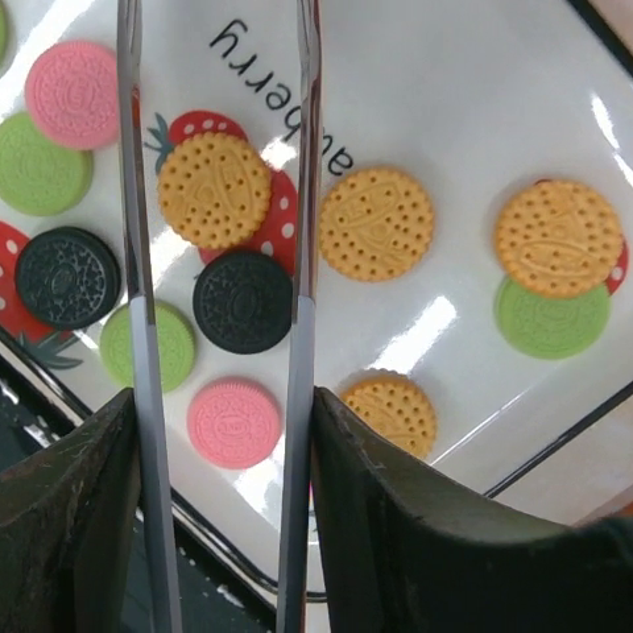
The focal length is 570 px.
In the camera's view, shifting the gripper which way, right or left, would narrow the sideways gap to the green cookie near (551, 329)? right
With y measured downward from the top of the image, whose center has the lower y number, the orange cookie near (558, 234) or the green cookie near (551, 329)? the orange cookie
